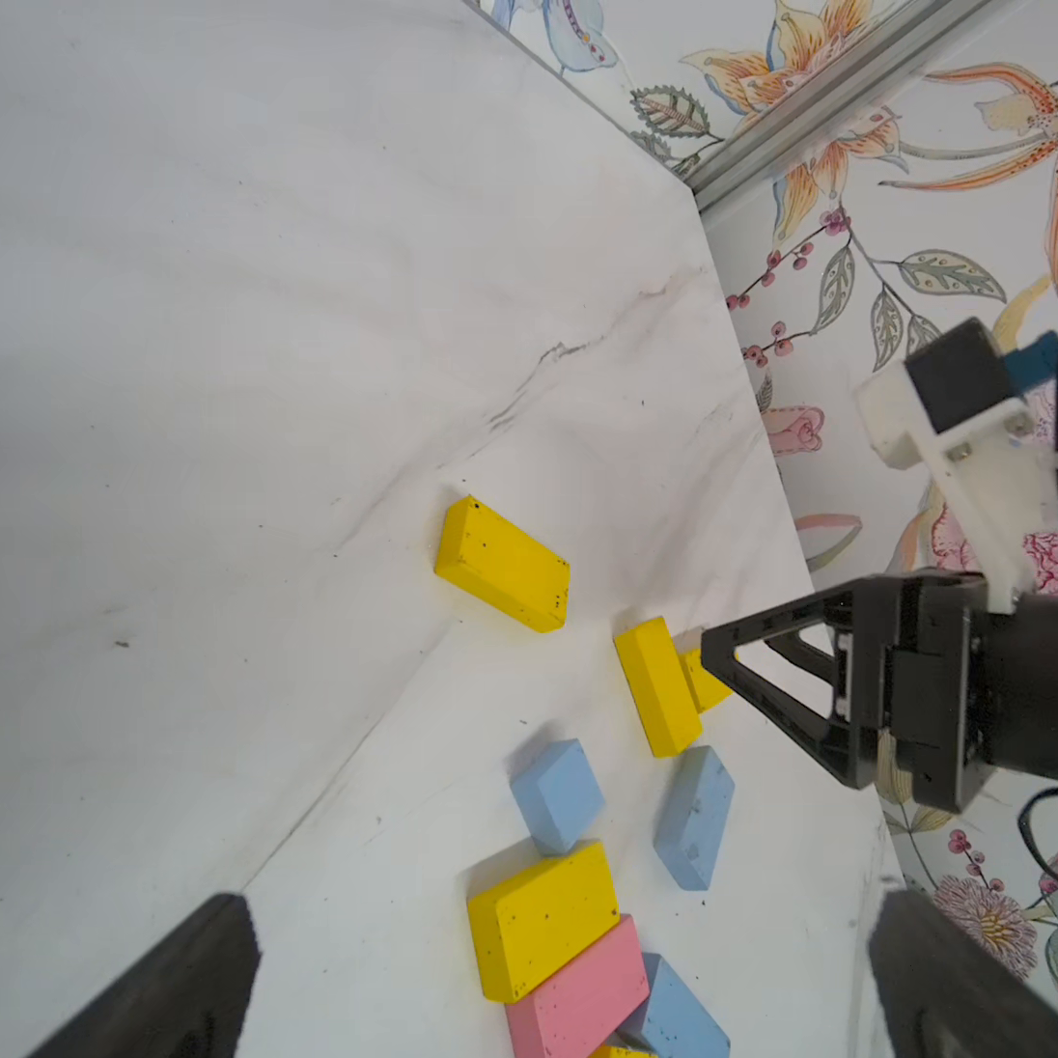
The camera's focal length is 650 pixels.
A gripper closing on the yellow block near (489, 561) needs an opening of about 3.2 centimeters.
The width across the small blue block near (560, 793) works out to 3.3 centimeters.
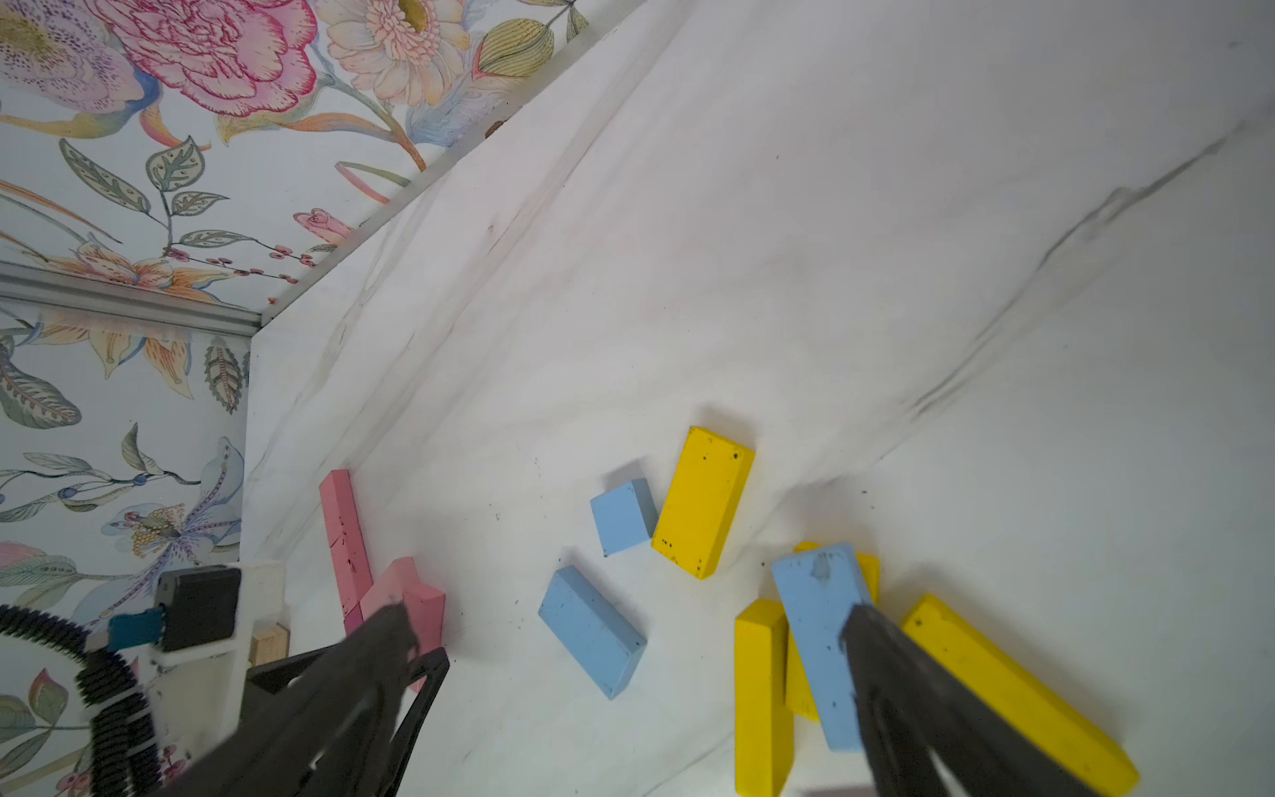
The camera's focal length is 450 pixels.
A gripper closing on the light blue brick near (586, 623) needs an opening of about 3.4 centimeters.
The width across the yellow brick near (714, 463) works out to 3.2 centimeters.
